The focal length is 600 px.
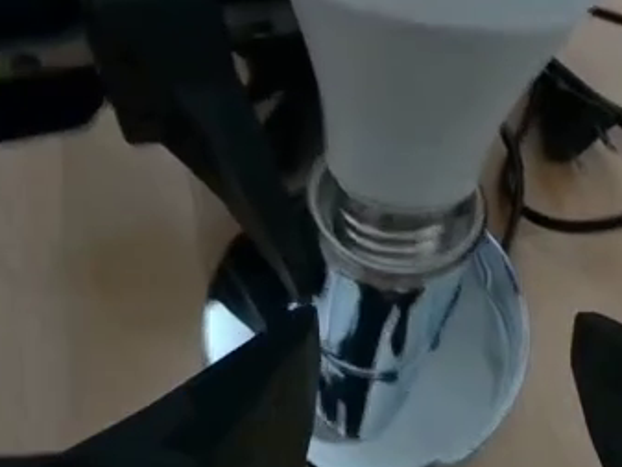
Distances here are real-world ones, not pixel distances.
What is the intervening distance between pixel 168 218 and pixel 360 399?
97mm

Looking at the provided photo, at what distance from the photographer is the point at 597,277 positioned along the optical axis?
215 millimetres

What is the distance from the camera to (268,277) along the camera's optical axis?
190 mm

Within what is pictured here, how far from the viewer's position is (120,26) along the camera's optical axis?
0.452 ft

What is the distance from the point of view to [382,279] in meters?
0.132

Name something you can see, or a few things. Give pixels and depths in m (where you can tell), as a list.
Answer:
- white lightbulb (440,39)
- chrome socket (395,323): 0.148 m

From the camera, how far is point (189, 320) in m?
0.204

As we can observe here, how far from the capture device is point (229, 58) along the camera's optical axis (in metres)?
0.147

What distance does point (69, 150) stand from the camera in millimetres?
233

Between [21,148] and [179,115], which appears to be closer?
[179,115]

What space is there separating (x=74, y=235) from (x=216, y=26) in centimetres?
10.4

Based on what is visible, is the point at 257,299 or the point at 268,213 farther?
the point at 257,299

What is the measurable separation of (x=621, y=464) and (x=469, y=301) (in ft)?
0.359

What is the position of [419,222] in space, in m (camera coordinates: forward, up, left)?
(0.126, 0.002, -0.023)

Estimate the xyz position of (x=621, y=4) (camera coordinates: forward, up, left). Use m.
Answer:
(0.284, 0.116, -0.156)

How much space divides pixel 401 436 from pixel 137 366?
0.085 metres

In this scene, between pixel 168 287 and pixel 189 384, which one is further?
pixel 168 287

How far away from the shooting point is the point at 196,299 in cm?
20.7
